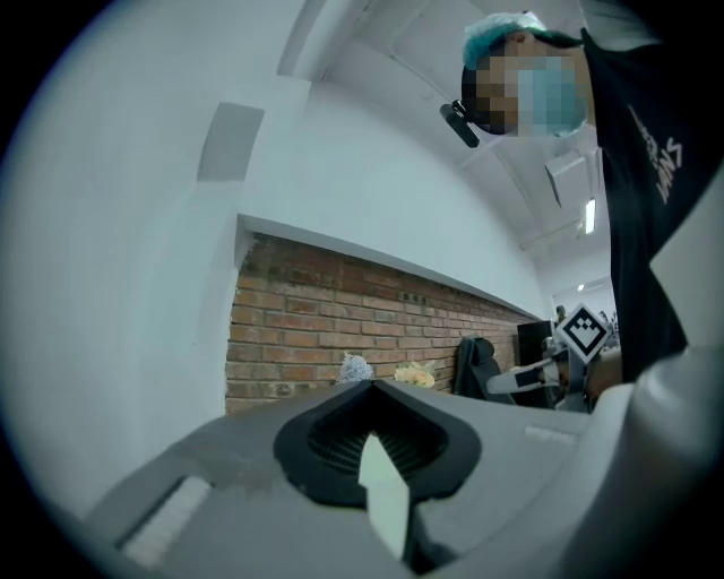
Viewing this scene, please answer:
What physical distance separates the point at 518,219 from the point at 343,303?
331.3 centimetres

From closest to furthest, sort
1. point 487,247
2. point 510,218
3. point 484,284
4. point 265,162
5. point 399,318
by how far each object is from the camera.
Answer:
point 265,162 → point 399,318 → point 484,284 → point 487,247 → point 510,218

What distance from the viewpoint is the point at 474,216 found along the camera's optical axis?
1312 mm

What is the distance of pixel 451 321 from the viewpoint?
0.991 m

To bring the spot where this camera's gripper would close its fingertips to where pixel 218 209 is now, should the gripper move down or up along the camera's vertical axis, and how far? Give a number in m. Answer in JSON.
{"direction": "up", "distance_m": 0.270}

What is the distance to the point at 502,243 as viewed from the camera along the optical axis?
5.364 feet

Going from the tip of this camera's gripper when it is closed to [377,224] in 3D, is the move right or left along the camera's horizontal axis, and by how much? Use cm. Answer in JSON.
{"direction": "right", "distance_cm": 3.6}

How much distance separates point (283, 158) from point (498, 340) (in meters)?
1.967

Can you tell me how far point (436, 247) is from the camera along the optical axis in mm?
838

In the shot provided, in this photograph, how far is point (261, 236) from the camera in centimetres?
56.5

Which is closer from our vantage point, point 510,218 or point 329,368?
point 329,368

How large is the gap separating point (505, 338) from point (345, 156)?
6.571 ft

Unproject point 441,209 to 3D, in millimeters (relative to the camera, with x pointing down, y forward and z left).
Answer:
(-543, 989, -488)

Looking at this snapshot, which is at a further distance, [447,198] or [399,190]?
[447,198]

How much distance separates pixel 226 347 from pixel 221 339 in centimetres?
4.0

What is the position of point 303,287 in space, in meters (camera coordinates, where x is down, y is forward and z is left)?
(-0.019, 0.605, 0.231)

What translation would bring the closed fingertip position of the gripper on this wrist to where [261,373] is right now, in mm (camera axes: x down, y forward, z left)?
(202, 349, 338)

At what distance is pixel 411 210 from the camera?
2.648 feet

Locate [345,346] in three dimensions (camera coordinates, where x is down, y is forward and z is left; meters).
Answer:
(0.204, 0.626, 0.079)

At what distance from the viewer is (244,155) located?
1.097ft

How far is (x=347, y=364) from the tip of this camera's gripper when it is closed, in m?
0.433

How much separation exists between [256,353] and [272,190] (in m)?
0.527

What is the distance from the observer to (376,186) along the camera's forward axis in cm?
72.0

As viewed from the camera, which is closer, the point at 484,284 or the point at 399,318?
the point at 399,318

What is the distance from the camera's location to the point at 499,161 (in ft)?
4.585

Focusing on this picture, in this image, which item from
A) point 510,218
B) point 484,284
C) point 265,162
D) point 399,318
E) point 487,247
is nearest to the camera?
point 265,162

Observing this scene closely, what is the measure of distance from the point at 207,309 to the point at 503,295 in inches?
71.57
